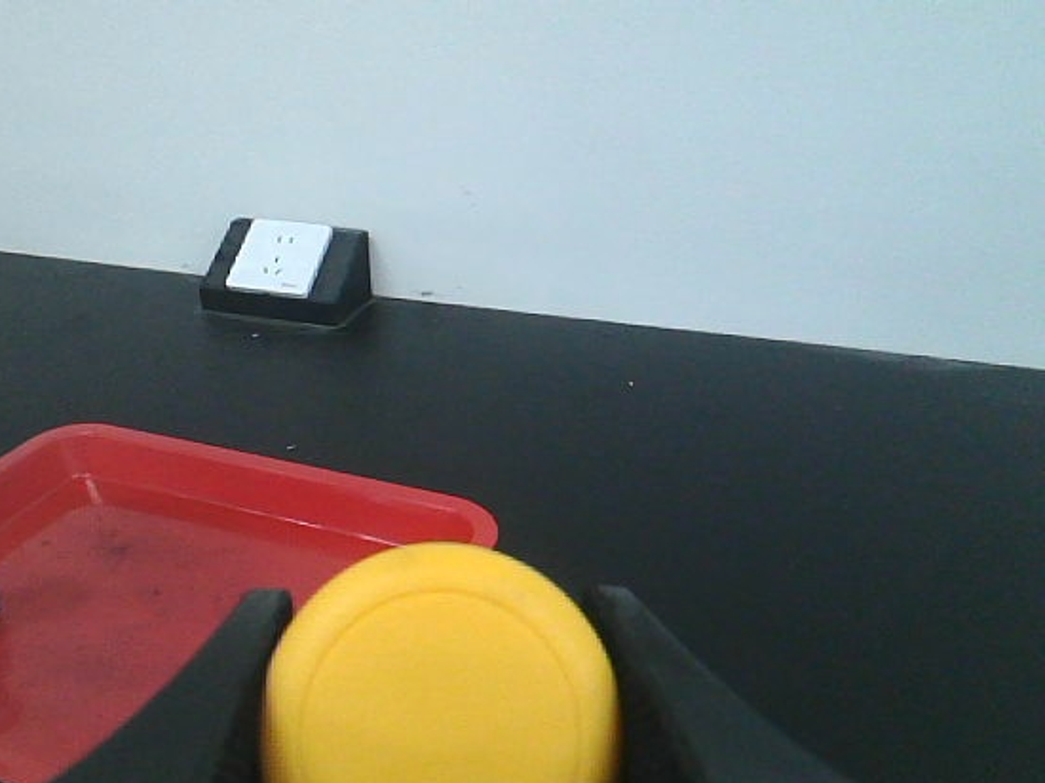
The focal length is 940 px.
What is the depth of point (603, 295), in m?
0.886
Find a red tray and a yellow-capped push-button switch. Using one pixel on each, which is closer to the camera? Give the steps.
Red tray: pixel (122, 540), depth ≈ 58.7 cm
Yellow-capped push-button switch: pixel (443, 707), depth ≈ 9.7 cm
Depths: 9.7 < 58.7
Closer: yellow-capped push-button switch
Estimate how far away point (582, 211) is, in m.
0.856
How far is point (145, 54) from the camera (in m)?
0.922
